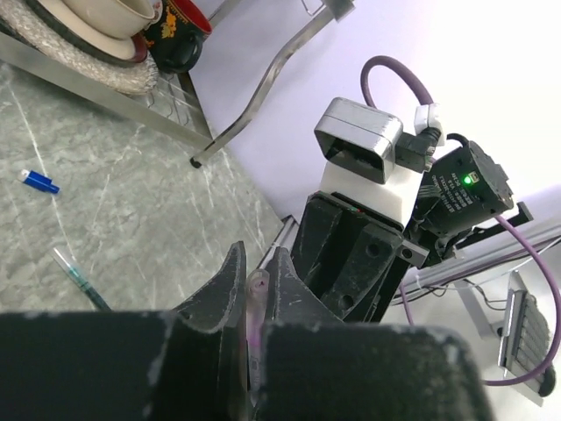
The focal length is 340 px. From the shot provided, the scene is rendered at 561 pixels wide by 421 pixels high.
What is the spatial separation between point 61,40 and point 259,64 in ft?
1.286

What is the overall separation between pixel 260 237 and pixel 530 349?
21.49 inches

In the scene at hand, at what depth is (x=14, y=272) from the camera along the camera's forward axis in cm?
32.4

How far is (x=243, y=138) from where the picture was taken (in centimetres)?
81.5

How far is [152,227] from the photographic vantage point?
0.488 m

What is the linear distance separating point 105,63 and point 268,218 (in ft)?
1.398

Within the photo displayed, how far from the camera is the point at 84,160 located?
1.469ft

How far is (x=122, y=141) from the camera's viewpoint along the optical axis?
520 mm

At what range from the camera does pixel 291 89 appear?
744mm

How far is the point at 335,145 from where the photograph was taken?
7.38 inches

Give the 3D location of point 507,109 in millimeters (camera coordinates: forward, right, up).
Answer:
(656, 442, 200)

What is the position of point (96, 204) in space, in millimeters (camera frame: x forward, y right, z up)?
(431, -231, 10)

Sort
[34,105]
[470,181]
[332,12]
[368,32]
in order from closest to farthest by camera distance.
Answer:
[470,181]
[34,105]
[332,12]
[368,32]

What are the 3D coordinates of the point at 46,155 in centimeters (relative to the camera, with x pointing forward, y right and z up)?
(40.8, -27.9, 6.8)

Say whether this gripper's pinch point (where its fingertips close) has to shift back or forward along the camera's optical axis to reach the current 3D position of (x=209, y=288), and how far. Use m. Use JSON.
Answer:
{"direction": "back", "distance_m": 0.055}

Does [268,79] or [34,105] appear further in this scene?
[268,79]

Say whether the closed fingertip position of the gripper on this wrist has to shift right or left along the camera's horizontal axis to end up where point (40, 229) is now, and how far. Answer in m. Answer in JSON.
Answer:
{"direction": "left", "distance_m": 0.248}

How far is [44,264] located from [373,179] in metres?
0.339

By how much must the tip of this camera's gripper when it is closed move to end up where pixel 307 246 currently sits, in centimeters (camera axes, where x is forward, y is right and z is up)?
(5.5, 2.2, -0.3)

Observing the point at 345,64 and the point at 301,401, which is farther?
the point at 345,64

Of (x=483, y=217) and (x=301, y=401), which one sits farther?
(x=483, y=217)

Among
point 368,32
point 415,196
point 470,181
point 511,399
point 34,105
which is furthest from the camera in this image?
point 511,399

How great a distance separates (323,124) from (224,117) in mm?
667

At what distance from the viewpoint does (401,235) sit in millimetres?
189

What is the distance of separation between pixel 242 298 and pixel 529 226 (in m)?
0.837

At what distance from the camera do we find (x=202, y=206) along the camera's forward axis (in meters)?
0.602

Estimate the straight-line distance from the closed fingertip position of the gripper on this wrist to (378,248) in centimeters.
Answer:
7.0
